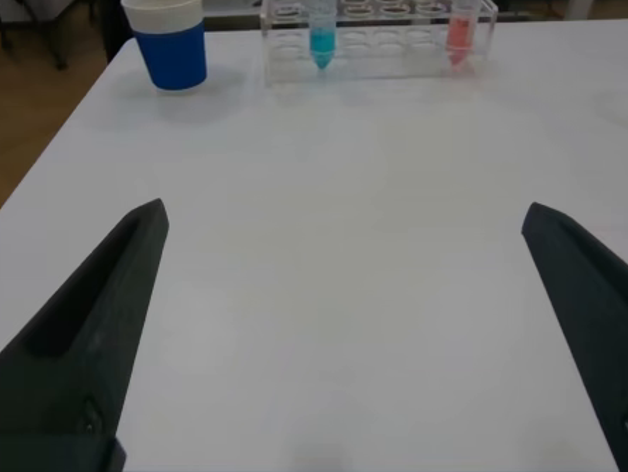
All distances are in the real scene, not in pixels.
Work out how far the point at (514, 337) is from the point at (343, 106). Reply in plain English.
The distance is about 11.2 in.
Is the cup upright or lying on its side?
The cup is upright.
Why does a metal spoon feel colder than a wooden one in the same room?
Metal conducts heat away from your hand faster than wood does.
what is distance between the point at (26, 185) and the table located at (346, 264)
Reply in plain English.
Roughly 10.8 in in a straight line.
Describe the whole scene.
A white tabletop fills most of the view, with a dark gripper finger on each side. Near the far edge are a blue and white cup on the left and a clear rack holding one tube of blue liquid and one of reddish-pink liquid. A brown floor is visible past the table's left edge.
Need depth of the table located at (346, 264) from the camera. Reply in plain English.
That's 12.0 in.
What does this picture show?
It shows a mostly empty white table seen between two dark gripper fingers, with a blue and white cup and a clear rack of tubes at the far side.
